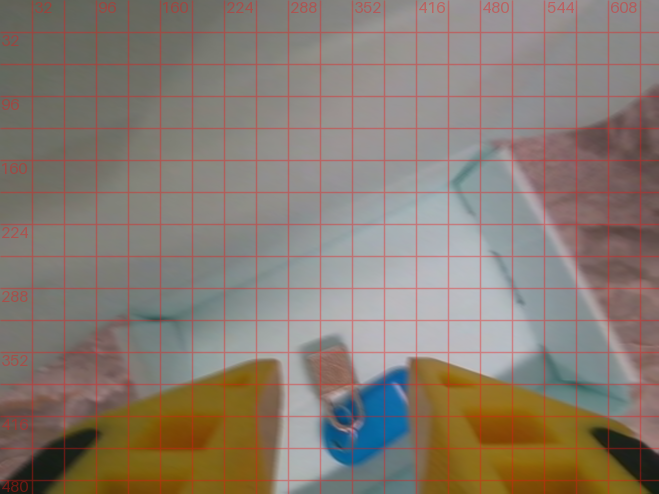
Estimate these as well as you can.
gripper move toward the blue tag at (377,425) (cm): right 1.4 / down 8.7 / forward 6.2
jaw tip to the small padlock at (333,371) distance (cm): 10.4
